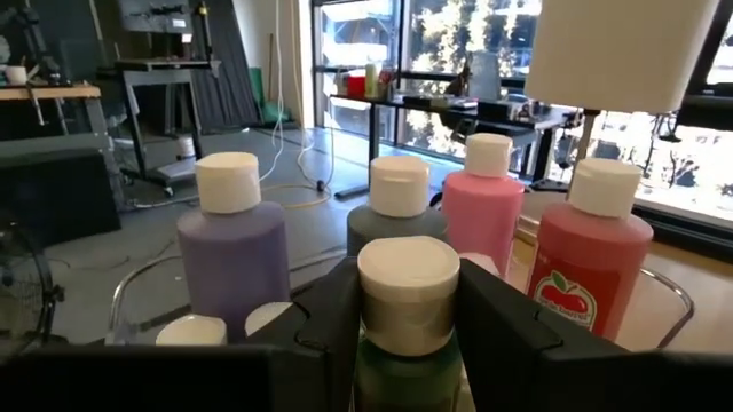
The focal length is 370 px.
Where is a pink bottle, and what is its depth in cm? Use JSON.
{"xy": [482, 193], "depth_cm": 22.0}
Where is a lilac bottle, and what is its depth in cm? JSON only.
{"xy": [233, 242], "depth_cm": 16.5}
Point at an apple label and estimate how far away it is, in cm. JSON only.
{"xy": [558, 293], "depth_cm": 18.6}
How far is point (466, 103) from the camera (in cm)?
215.3
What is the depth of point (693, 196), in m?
2.436
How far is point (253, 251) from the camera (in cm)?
17.0
